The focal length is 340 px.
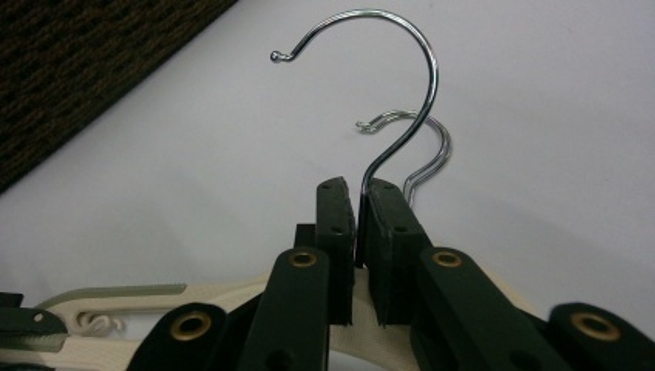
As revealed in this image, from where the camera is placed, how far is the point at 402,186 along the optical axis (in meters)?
0.18

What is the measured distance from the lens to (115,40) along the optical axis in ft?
0.85

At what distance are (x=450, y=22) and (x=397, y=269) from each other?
0.714 feet

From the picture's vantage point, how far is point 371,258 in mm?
91

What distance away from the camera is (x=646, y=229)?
140 millimetres

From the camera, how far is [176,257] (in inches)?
7.55

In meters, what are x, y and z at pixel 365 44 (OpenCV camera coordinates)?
(0.028, -0.103, 0.245)

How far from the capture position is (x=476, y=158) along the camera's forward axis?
176 mm

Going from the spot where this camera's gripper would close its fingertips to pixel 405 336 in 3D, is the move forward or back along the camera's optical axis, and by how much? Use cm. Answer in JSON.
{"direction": "back", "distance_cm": 2.6}

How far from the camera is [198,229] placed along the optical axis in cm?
19.8

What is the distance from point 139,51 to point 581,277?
12.91 inches

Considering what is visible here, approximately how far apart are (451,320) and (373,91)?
18.3 cm

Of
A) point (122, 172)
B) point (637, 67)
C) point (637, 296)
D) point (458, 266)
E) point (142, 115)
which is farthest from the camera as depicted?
point (142, 115)

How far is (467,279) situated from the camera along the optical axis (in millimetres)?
65

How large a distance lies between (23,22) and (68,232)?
0.14 meters

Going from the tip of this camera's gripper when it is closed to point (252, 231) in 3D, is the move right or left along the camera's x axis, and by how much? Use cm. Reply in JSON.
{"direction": "left", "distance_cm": 5.0}

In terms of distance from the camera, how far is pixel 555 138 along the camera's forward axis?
171mm

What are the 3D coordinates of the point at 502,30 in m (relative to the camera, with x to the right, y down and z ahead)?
(0.115, -0.101, 0.218)

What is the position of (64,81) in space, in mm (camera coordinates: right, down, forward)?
(-195, -77, 247)

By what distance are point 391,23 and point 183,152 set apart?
0.18m

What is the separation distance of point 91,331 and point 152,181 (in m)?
0.10

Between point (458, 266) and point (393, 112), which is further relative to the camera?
point (393, 112)

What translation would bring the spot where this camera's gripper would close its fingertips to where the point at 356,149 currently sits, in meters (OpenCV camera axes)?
(0.008, -0.028, 0.087)

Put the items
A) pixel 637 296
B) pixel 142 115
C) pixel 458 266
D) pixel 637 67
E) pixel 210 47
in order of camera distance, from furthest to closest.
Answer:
pixel 210 47
pixel 142 115
pixel 637 67
pixel 637 296
pixel 458 266

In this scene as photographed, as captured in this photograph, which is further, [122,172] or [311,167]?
[122,172]

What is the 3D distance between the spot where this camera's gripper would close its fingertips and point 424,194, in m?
0.07

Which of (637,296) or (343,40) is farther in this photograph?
(343,40)
